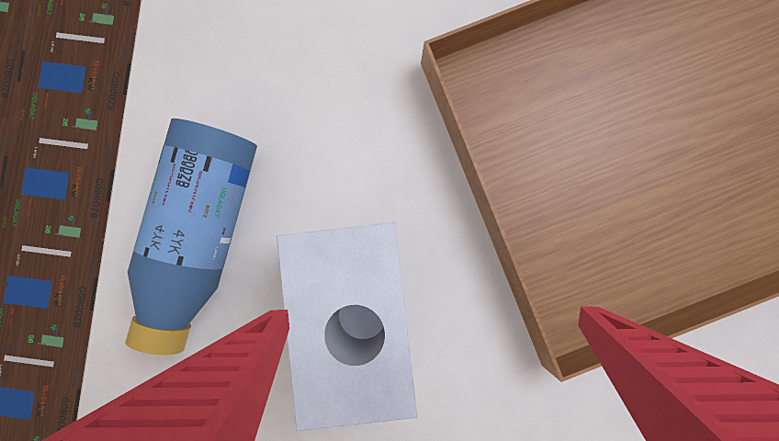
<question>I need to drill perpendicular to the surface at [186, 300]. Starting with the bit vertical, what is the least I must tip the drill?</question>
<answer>53°</answer>
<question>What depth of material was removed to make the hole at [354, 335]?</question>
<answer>2.0 inches</answer>
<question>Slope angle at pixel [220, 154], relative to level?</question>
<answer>37°</answer>
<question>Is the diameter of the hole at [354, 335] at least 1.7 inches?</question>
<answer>nope</answer>
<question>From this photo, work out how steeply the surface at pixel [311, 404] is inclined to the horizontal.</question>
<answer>0°</answer>
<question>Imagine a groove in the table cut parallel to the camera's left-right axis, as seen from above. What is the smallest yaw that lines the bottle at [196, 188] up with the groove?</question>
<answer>75°</answer>
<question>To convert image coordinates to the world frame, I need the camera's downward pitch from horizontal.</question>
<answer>88°</answer>
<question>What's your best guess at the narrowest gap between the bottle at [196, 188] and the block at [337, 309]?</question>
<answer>1.5 inches</answer>
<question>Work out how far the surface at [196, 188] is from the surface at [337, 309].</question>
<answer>3.9 inches</answer>
